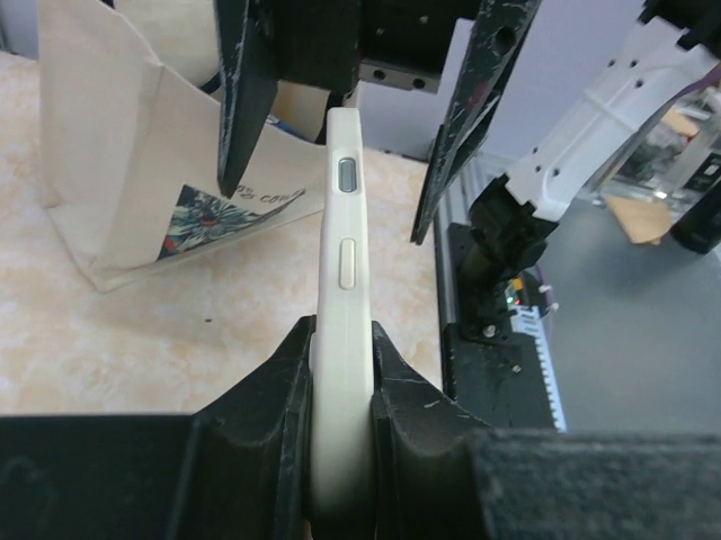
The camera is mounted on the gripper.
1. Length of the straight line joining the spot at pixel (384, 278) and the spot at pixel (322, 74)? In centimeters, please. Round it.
40 centimeters
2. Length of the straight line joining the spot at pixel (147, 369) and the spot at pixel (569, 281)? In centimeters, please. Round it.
57 centimeters
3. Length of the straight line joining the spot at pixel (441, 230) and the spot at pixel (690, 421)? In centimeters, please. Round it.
38 centimeters
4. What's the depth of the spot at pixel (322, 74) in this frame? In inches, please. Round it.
9 inches
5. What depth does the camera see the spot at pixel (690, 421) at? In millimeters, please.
595 millimeters
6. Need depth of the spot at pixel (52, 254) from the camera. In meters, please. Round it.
0.50 meters
